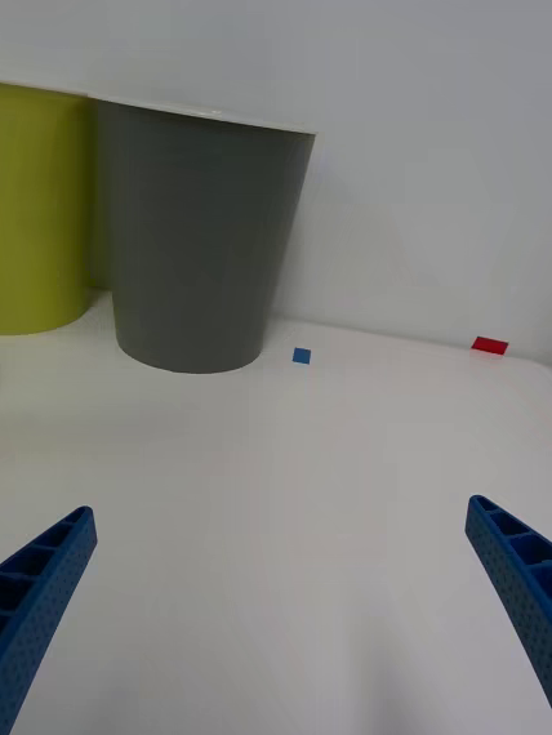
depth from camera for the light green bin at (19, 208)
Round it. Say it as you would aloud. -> forty-eight centimetres
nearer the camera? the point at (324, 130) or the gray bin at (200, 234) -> the gray bin at (200, 234)
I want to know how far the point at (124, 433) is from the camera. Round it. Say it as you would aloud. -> forty centimetres
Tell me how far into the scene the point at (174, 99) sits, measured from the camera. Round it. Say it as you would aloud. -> fifty-six centimetres
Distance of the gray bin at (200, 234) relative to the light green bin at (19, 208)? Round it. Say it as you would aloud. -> nineteen centimetres
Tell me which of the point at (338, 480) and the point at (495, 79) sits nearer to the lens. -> the point at (338, 480)
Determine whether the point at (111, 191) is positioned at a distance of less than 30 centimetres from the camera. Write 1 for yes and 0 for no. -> 0
